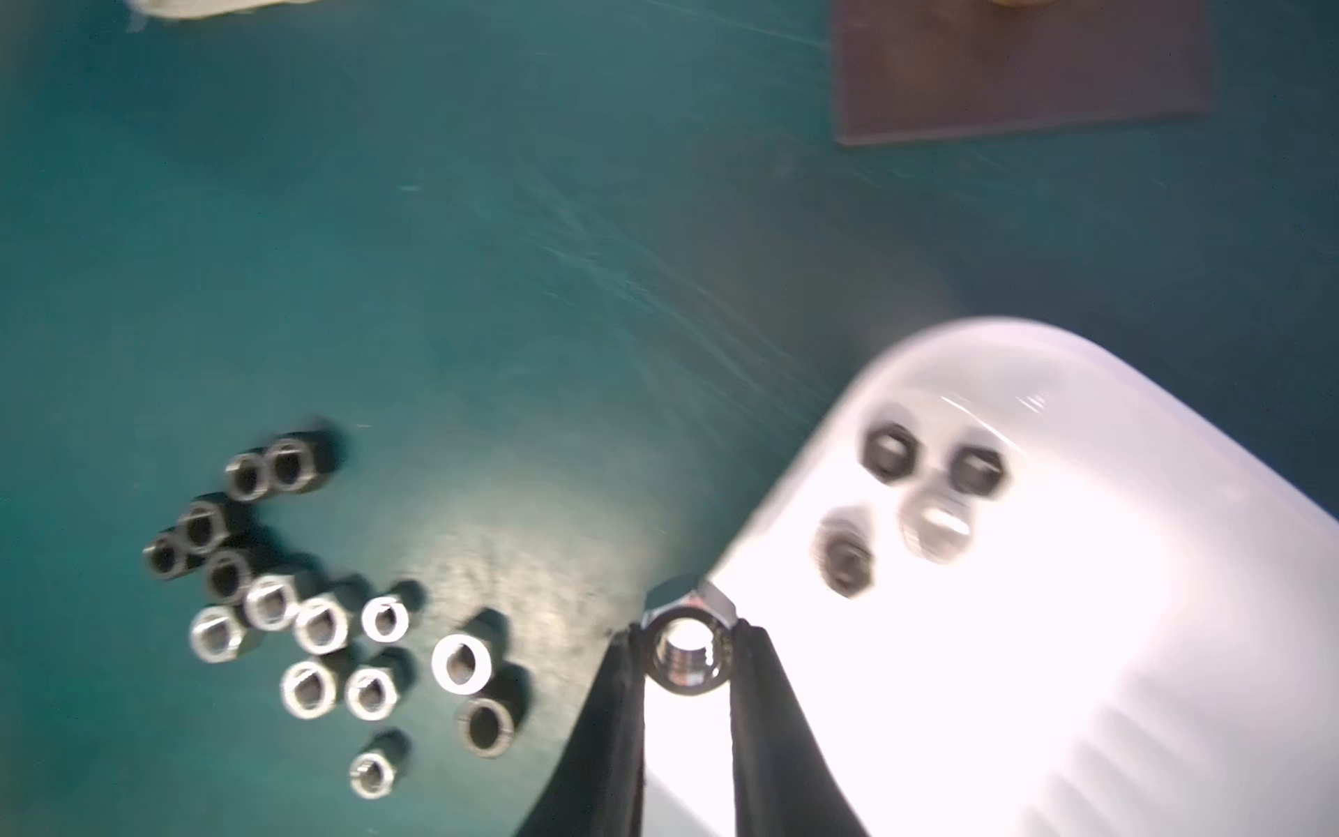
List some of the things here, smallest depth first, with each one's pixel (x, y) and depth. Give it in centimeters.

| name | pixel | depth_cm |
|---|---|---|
| white plastic tray | [1139, 636] | 17.8 |
| brown rectangular plate | [906, 70] | 20.0 |

